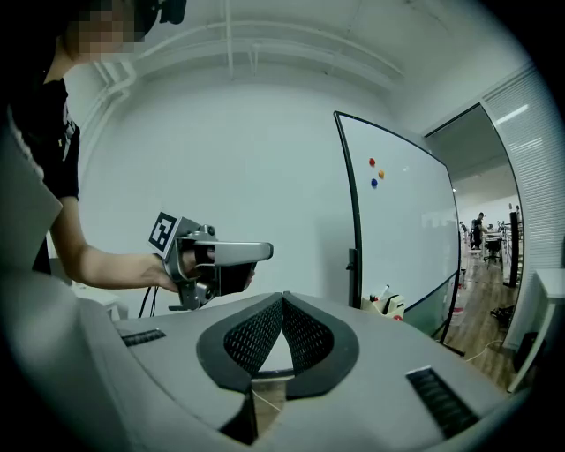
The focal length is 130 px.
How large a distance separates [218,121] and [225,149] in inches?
13.49

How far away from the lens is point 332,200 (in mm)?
977

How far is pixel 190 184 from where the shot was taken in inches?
33.20

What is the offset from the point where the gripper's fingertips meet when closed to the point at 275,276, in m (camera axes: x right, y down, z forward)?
(-0.041, 0.289, 0.754)

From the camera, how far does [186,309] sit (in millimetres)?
149

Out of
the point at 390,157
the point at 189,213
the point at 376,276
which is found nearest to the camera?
the point at 376,276

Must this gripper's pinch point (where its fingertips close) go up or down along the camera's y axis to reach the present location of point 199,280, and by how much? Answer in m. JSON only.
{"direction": "down", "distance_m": 0.026}

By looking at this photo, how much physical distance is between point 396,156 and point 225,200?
100.3cm

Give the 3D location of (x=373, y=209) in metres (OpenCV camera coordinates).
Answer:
(0.297, -0.053, 0.388)

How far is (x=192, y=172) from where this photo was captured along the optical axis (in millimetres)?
854

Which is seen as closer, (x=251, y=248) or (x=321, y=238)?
(x=251, y=248)

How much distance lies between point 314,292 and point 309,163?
973mm

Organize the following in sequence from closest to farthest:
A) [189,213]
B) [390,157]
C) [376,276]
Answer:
[376,276]
[390,157]
[189,213]

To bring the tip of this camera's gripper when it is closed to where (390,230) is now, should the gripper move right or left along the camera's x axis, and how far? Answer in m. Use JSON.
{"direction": "right", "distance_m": 0.386}

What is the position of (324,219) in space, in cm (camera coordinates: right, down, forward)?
(30.2, -4.7, 95.1)

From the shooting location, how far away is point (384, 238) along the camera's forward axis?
38.8 centimetres

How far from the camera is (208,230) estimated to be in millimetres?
209

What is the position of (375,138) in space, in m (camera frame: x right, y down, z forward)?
(0.382, -0.362, 0.427)

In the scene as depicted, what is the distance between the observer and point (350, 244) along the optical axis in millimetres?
962

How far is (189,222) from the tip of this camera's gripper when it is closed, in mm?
162

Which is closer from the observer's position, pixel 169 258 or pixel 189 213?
pixel 169 258

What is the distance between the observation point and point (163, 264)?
142 millimetres

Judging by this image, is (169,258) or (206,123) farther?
(206,123)

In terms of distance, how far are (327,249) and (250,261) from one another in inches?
33.72

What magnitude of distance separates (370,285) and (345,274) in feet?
2.08

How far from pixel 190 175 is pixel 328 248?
1.17 m

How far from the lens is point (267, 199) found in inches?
35.78
